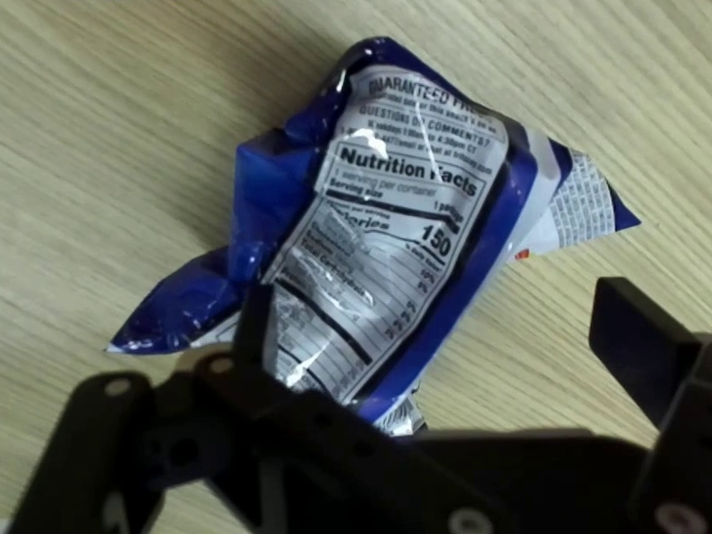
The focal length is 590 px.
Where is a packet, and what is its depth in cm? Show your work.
Position in the image: (403, 190)
Opposite edges: (245, 142), (437, 349)
Span in the image = √((437 − 245)² + (349 − 142)²) = 282 px
Physical span ≈ 7.9 cm
Distance = focal length × physical span / span in the image = 590 × 7.9 / 282 = 16.5 cm
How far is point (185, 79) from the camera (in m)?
0.198
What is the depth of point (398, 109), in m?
0.152
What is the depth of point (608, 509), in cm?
8.2
